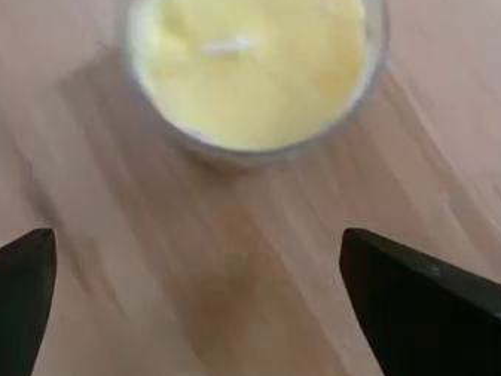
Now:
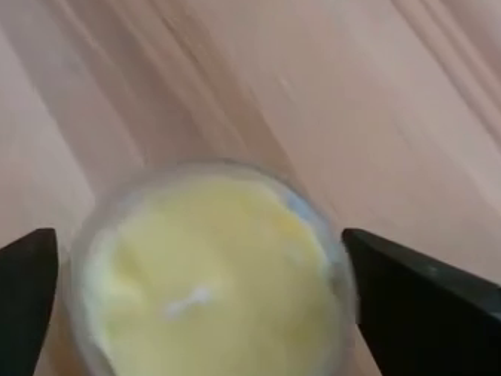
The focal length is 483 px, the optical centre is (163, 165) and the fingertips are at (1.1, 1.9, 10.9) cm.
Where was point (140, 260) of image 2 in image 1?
[183, 13]
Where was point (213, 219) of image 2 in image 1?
out of view
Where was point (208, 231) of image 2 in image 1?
out of view
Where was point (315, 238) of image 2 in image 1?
out of view
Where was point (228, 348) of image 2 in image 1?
[263, 89]
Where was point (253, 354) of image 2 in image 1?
[286, 94]
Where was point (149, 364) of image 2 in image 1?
[190, 105]
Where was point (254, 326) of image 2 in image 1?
[289, 71]
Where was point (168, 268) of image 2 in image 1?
[209, 20]
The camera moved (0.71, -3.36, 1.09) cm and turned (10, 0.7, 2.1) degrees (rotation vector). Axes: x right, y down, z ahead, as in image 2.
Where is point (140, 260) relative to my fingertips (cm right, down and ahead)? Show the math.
Match in image 1: (183, 13)
Lens distortion: small
Without the rotation = (183, 13) rotated by (-10, -0.7, -2.1) degrees = (173, 101)
Parallax in y = 101 - 260 = -159 px
Pixels from centre = 101 - 165 = -64 px
Depth = (focal length * move down - pixels from centre * move ahead) / parallax = (483 * (-3.36) - (-64) * 1.09) / (-159) = (-1622.88 - (-69.76)) / (-159) = -1553.12 / (-159) = 9.8 cm
Right of the camera = (x - centre x) * depth / focal length = (140 - 163) * 9.8 / 483 = -0.5 cm
Down from the camera = (y - centre y) * depth / focal length = (260 - 165) * 9.8 / 483 = 1.9 cm
From the fingertips = (right, down, depth) - fingertips = (-0.5, 1.9, 9.8) - (1.1, 1.9, 10.9) = (-1.6, 0.0, -1.1) cm
Between the fingers? yes
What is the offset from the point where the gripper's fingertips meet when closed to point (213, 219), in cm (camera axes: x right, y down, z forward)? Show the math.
Match in image 1: out of view, so can't triangulate
Depth ~ 9.8 cm
Right of the camera = (x - centre x) * depth / focal length = (213 - 163) * 9.8 / 483 = 1.0 cm
Down from the camera = (y - centre y) * depth / focal length = (219 - 165) * 9.8 / 483 = 1.1 cm
From the fingertips = (right, down, depth) - fingertips = (1.0, 1.1, 9.8) - (1.1, 1.9, 10.9) = (-0.1, -0.8, -1.1) cm
Between the fingers? maybe
